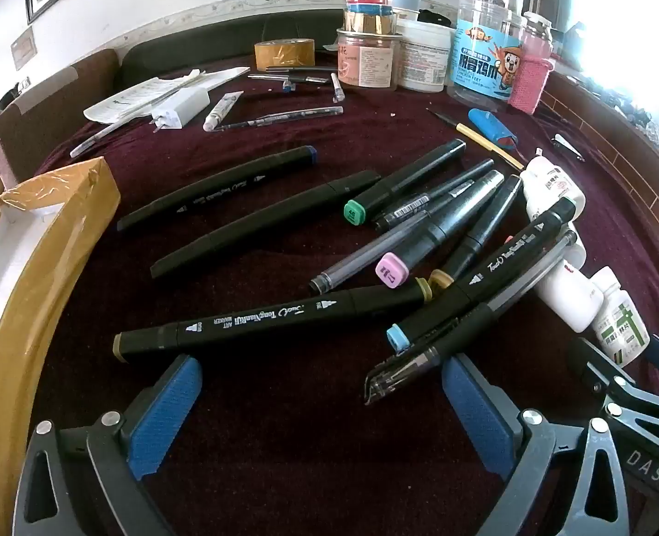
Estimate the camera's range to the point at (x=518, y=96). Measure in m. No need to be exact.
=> 0.31
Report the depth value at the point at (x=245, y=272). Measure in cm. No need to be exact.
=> 14
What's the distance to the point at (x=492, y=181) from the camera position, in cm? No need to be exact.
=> 17
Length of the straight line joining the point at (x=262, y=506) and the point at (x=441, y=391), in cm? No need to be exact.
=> 8
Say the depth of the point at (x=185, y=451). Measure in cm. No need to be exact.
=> 8
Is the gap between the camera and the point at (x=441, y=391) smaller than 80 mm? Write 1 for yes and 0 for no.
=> 0
